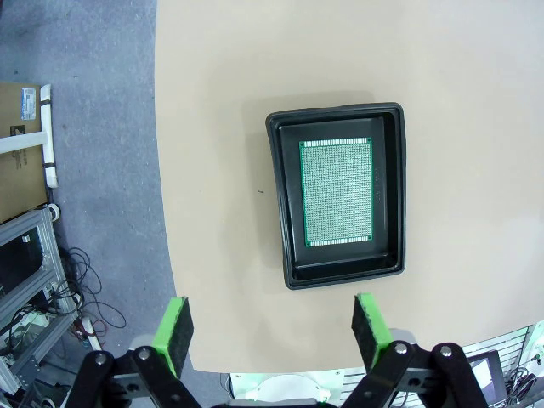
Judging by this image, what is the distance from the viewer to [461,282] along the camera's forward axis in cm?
36.7

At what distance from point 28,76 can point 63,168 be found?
0.533m

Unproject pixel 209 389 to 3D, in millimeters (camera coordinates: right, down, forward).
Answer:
(-367, 1067, 1550)

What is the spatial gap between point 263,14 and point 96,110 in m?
1.141

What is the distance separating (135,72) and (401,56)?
112.0 centimetres

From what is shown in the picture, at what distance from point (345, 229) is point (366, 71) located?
17.8 centimetres

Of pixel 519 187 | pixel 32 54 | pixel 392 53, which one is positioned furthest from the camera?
pixel 32 54

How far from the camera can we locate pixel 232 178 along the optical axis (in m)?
0.326

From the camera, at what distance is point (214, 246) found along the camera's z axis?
1.144 ft

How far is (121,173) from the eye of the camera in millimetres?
1195

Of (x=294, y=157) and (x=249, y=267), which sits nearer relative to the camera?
(x=294, y=157)

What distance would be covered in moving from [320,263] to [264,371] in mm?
195

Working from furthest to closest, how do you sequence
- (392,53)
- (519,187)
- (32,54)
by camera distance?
(32,54) > (519,187) > (392,53)

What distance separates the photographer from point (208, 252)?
13.80 inches

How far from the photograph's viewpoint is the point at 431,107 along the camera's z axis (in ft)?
0.991

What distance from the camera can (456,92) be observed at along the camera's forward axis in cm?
29.6

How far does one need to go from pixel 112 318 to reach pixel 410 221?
1593mm

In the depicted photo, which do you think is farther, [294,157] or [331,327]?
[331,327]

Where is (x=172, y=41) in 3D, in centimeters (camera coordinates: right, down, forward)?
(-10.7, -17.9, 28.2)

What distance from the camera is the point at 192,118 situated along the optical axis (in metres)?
0.307

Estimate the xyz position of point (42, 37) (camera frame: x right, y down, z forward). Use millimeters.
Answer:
(-1104, -819, 999)

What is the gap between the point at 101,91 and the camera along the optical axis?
109.2 centimetres

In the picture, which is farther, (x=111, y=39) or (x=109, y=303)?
(x=109, y=303)
